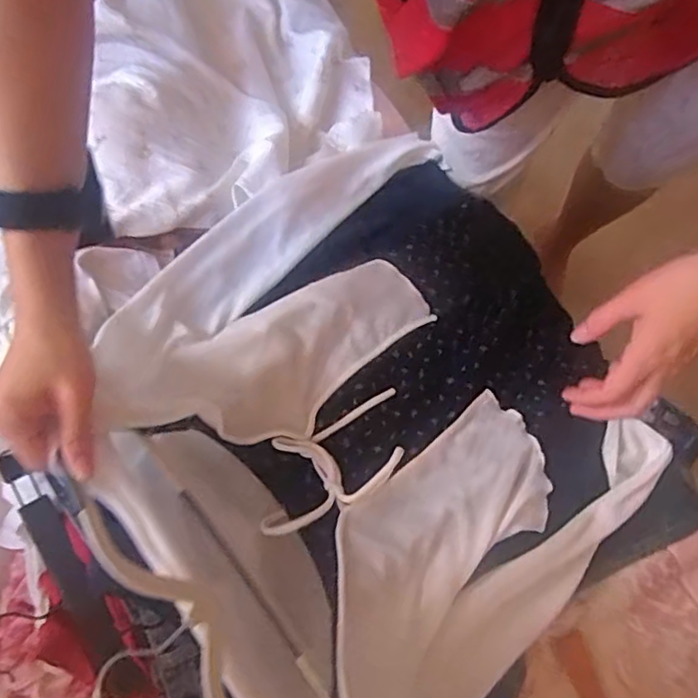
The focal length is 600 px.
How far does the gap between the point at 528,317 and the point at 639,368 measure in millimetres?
205

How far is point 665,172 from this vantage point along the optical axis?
783 mm

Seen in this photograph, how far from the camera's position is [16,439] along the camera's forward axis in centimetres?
35.4

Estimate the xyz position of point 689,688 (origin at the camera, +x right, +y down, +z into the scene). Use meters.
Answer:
(0.325, 0.328, 0.590)

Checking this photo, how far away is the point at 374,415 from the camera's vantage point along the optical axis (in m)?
0.551

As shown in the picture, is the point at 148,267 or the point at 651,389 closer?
the point at 651,389

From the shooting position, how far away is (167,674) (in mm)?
476

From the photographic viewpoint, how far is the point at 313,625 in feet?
1.493

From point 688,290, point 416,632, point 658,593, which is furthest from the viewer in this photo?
point 658,593

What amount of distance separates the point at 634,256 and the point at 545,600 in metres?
1.183

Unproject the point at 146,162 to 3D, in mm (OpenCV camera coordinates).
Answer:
(-217, -197, 630)

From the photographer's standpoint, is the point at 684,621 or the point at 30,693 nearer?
the point at 30,693

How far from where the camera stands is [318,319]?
575 millimetres

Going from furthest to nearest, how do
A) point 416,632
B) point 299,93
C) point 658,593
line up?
point 299,93
point 658,593
point 416,632

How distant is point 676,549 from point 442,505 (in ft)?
0.839

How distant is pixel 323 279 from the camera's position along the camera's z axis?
0.602 m

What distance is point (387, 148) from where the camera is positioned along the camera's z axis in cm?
70.6

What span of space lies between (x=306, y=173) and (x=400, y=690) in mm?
512

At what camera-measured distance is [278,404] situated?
53.2 centimetres

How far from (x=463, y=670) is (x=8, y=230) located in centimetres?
50.7

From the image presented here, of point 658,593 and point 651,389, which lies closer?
point 651,389

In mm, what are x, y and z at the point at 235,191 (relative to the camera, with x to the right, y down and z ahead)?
(-122, -165, 632)

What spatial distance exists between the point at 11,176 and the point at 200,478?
0.917 ft
